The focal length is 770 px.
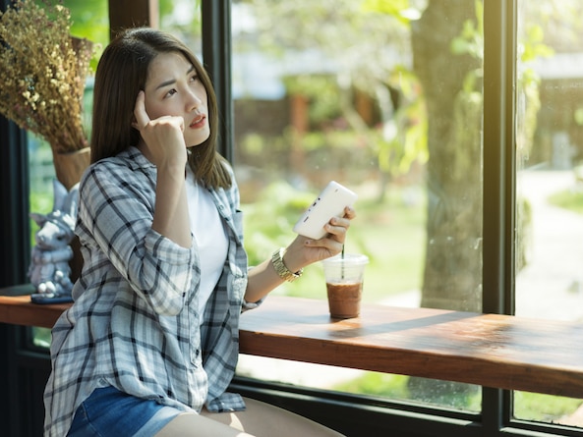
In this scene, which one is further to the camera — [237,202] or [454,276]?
[454,276]

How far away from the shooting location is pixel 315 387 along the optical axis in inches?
81.6

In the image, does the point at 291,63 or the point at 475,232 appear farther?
the point at 291,63

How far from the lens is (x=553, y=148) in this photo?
79.4 inches

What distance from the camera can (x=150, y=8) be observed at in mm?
2090

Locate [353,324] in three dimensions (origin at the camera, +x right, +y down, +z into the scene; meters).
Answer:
(0.13, 0.23, 1.66)

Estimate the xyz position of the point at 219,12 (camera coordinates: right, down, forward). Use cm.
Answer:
(-20, -57, 214)

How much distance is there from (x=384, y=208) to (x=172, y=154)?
7944mm

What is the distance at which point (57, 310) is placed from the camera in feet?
6.15

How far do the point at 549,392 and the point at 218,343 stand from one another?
0.69 meters

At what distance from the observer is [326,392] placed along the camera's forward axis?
6.60 feet

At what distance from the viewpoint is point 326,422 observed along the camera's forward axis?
1.96 meters

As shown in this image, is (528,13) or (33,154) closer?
(528,13)

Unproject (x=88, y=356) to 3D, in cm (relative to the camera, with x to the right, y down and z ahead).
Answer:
(-39, 27, 148)

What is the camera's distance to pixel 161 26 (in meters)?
2.52

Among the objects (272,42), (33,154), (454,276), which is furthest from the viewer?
(272,42)

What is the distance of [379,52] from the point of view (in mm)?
8098

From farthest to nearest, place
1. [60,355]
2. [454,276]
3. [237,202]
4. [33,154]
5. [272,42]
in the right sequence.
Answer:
1. [272,42]
2. [33,154]
3. [454,276]
4. [237,202]
5. [60,355]

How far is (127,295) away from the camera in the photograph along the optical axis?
151 centimetres

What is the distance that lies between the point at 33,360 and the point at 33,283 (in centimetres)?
54

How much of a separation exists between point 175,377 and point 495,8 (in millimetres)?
1057

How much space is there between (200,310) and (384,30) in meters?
6.52

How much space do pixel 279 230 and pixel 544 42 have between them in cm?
306
